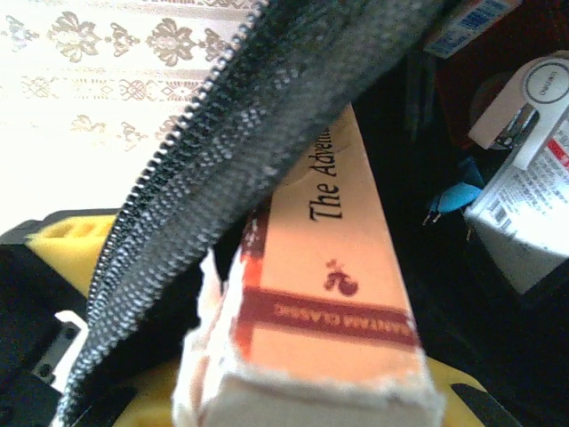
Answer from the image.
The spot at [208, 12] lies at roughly 52.5 cm from the camera.
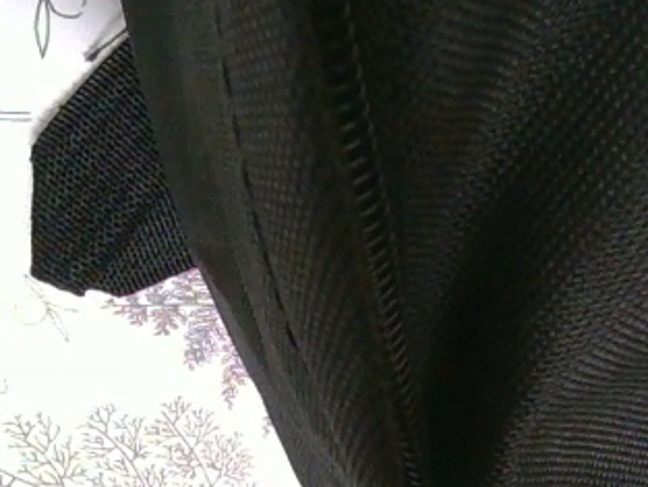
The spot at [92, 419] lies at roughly 18.7 cm from the camera.
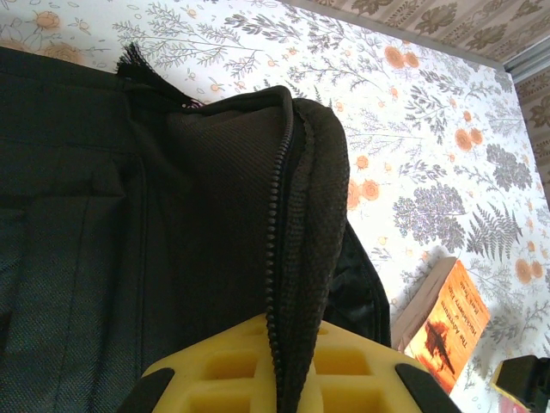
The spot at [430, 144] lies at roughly 52.1 cm from the camera.
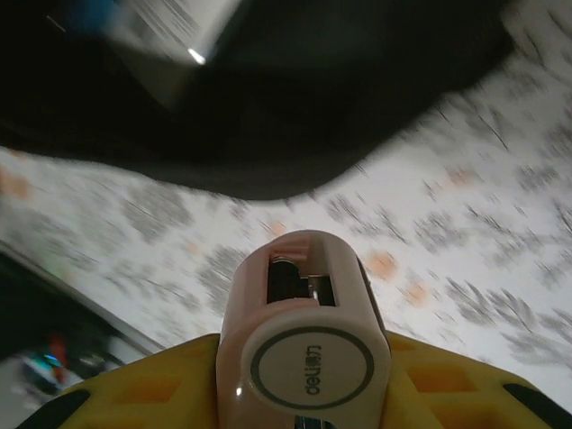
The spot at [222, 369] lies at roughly 6.7 cm from the camera.
